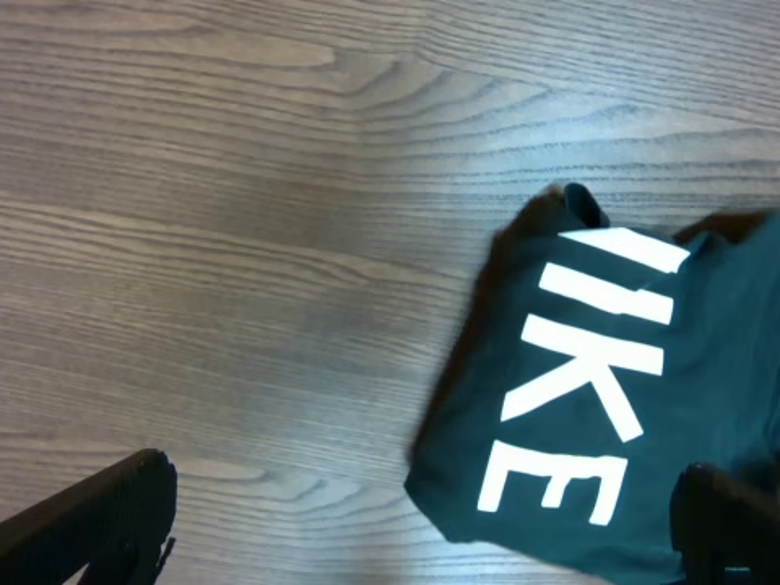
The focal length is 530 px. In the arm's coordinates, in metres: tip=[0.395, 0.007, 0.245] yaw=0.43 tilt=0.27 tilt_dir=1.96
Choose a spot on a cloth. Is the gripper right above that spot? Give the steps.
Cloth: pixel (629, 372)
Spot straight below the gripper: (422, 273)
Error right in the image ~ 0.119 m
Error up in the image ~ -0.048 m
Image right, in the arm's axes = (cos(yaw), sin(yaw)) = (cos(0.43), sin(0.43)) = (0.909, 0.417)
Image up, in the arm's axes = (-sin(yaw), cos(yaw)) = (-0.417, 0.909)
Move = error right * image right + error up * image up = 0.119 * (0.909, 0.417) + (-0.048) * (-0.417, 0.909) = (0.128, 0.006) m
Goal = tip + move = (0.395, 0.007) + (0.128, 0.006) = (0.523, 0.013) m
Distance to move = sqrt(0.128**2 + 0.006**2) = 0.128 m
Lined up (within 0.02 m)? 0.128 >= 0.02, so no
